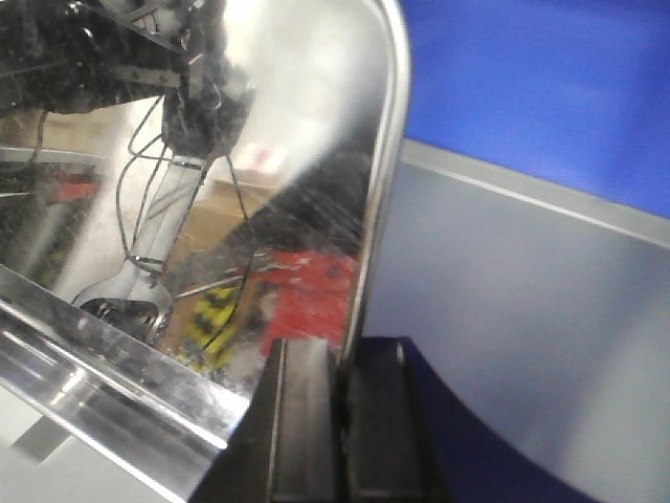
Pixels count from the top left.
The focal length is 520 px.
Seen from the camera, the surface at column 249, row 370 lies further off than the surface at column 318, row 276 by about 4 centimetres.
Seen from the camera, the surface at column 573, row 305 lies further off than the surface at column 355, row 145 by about 23 centimetres.
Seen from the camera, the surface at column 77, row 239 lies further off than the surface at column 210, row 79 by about 5 centimetres.
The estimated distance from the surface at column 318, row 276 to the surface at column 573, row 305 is 28 centimetres.
